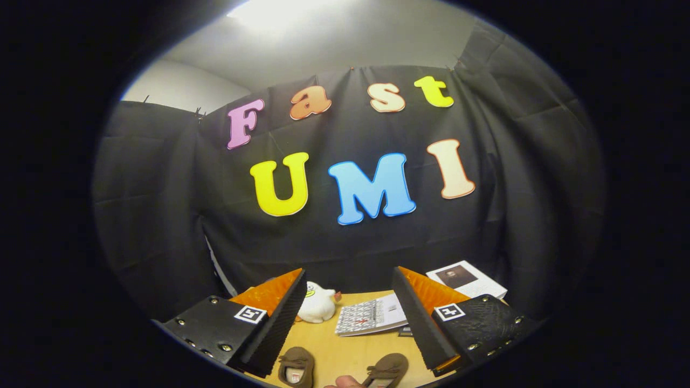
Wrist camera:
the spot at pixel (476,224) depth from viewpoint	680 mm
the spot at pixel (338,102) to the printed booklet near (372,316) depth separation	355 mm
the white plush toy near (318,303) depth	485 mm
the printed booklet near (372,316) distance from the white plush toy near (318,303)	182 mm
